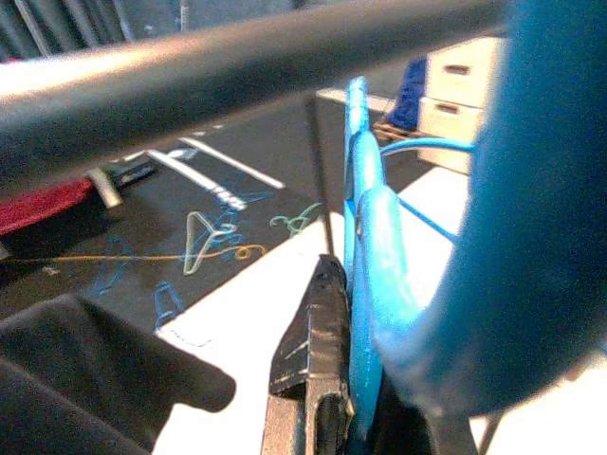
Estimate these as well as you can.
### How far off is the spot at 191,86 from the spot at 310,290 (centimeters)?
~5.0 centimeters.

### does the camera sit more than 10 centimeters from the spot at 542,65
Nope.

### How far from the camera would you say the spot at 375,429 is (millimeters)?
~66 millimeters.

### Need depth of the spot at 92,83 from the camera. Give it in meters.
~0.068 meters.

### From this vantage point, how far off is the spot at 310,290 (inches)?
~3.4 inches.

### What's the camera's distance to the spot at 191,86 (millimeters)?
~76 millimeters.

